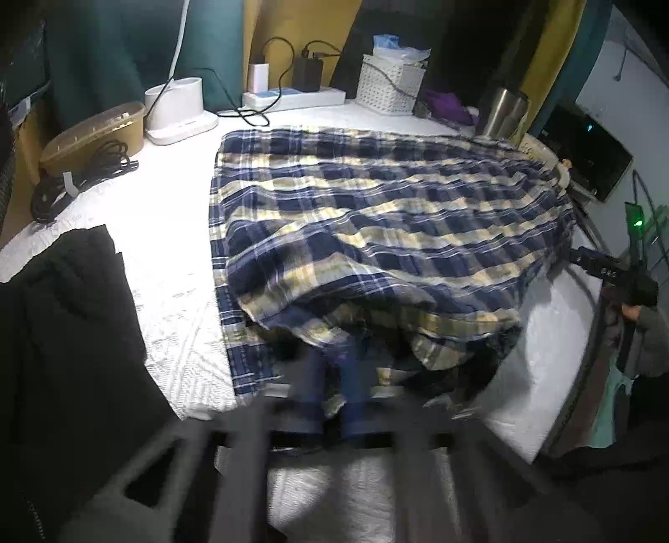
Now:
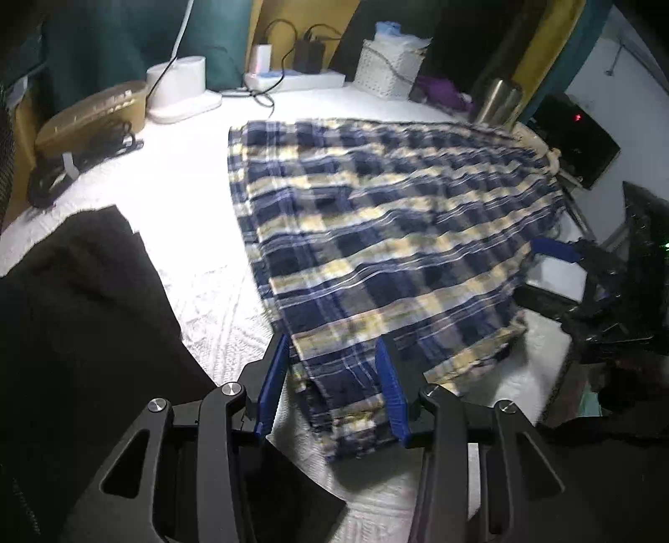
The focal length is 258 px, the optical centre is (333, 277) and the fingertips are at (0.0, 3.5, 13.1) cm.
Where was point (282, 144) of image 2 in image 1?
[255, 152]
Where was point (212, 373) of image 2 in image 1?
[168, 393]
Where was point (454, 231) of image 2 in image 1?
[429, 234]
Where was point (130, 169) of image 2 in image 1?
[123, 190]
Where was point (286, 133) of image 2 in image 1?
[261, 139]
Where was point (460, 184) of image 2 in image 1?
[449, 190]
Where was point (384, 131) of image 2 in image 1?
[370, 140]
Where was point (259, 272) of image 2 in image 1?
[221, 296]
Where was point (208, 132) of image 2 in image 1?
[199, 153]
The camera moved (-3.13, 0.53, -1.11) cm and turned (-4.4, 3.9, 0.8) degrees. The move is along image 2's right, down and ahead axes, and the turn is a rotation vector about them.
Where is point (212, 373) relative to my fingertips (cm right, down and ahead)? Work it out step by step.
Match in image 1: (168, 393)
Lens distortion: too large to triangulate
Estimated depth ~ 11.6 cm
Right of the camera ~ -6.2 cm
Down from the camera ~ 5.0 cm
Offset = (right, down, depth) - fingertips = (-6.2, 5.0, 11.6) - (0.0, 3.5, 13.1) = (-6.2, 1.5, -1.5) cm
If I closed now, would that point be between the fingertips? no
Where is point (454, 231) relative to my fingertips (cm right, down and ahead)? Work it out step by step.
Match in image 1: (429, 234)
Lens distortion: too large to triangulate
Estimated depth ~ 20.0 cm
Right of the camera ~ 10.3 cm
Down from the camera ~ -3.9 cm
Offset = (right, down, depth) - fingertips = (10.3, -3.9, 20.0) - (0.0, 3.5, 13.1) = (10.3, -7.4, 6.9) cm
If I closed now, would that point be between the fingertips? no
